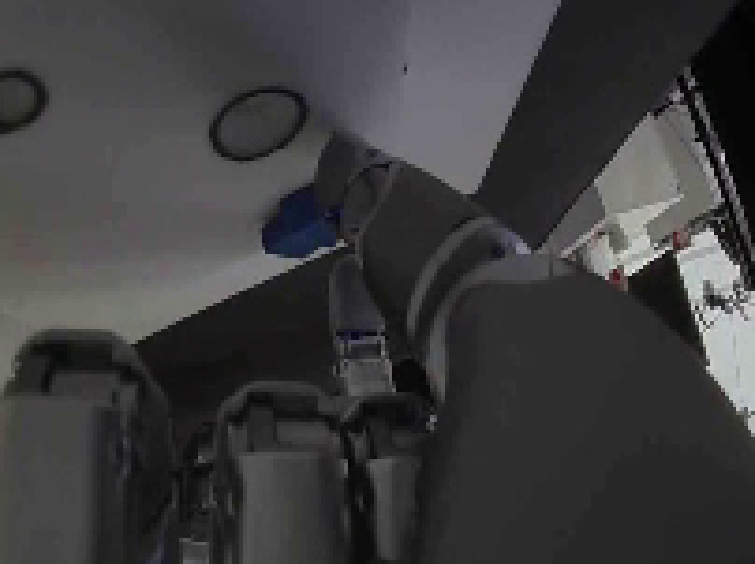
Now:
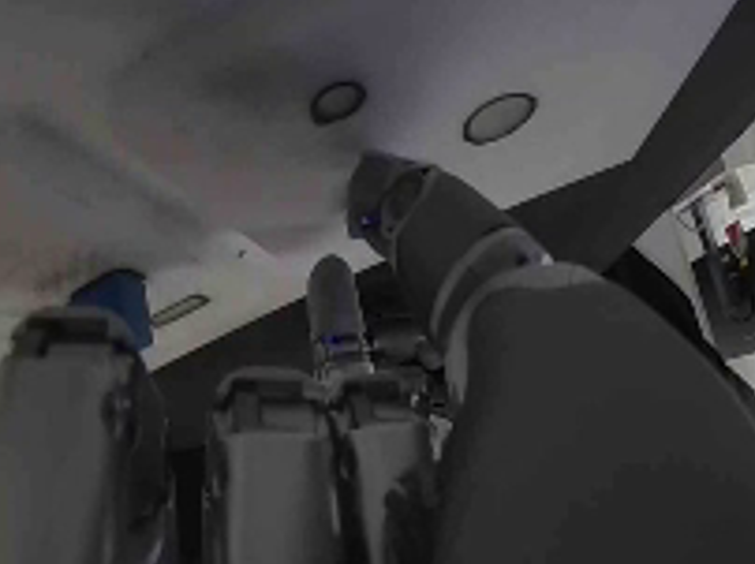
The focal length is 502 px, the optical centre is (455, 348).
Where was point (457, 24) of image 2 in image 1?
out of view
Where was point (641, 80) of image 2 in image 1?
[458, 81]
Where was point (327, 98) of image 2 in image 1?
out of view
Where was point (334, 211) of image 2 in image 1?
[79, 254]
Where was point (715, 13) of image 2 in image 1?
out of view
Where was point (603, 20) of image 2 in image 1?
out of view
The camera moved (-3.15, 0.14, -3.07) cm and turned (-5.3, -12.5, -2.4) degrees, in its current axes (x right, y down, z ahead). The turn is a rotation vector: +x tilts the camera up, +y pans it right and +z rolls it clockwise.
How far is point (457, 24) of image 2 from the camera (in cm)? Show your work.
In image 1: out of view, so can't triangulate
Estimated depth ≈ 9.4 cm
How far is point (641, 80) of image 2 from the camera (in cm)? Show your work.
In image 1: (458, 81)
Lens distortion: too large to triangulate
Estimated depth ≈ 15.6 cm
